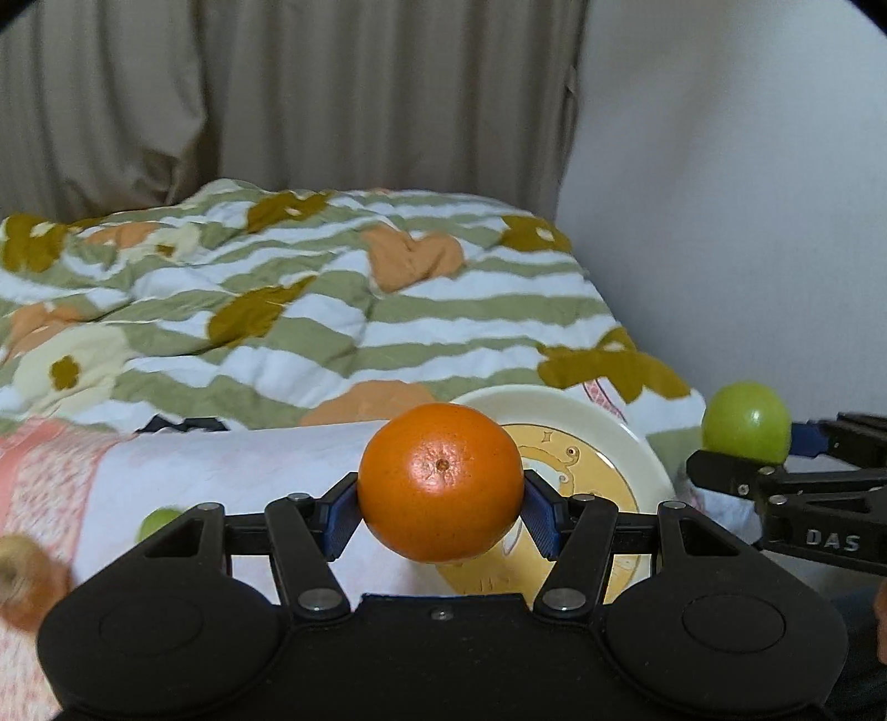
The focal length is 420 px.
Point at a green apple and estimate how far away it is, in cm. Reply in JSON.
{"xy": [747, 421], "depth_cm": 15.4}
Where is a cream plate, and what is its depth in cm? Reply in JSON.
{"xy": [571, 441], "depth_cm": 32.5}
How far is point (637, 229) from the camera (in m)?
0.873
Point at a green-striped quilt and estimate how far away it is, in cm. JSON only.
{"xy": [241, 304], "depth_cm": 66.6}
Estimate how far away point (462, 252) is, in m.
0.856
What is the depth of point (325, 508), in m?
0.112
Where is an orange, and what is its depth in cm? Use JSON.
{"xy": [442, 471], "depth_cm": 12.2}
